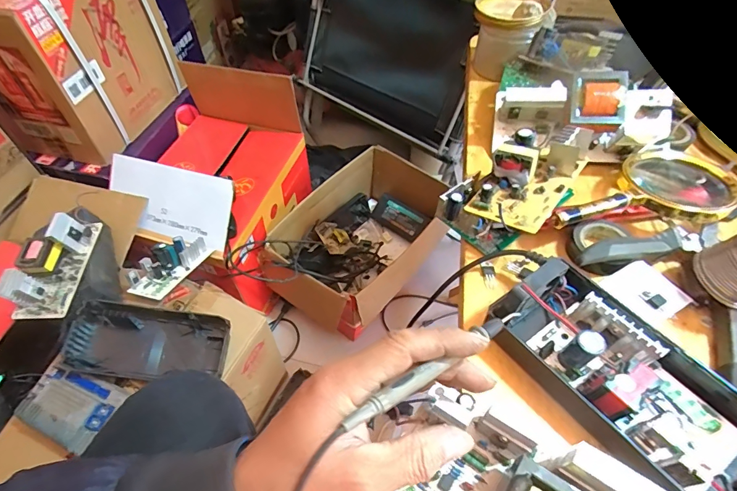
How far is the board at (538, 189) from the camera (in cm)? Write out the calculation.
Endpoints: (464, 209), (585, 161)
Physical size ≈ 11.5 cm
Apparent size = √((585 − 464)² + (209 − 161)²) = 130 px
Focal length ≈ 400 px
Depth = focal length × physical size ÷ apparent size = 400 × 11.5 ÷ 130 = 35.4 cm
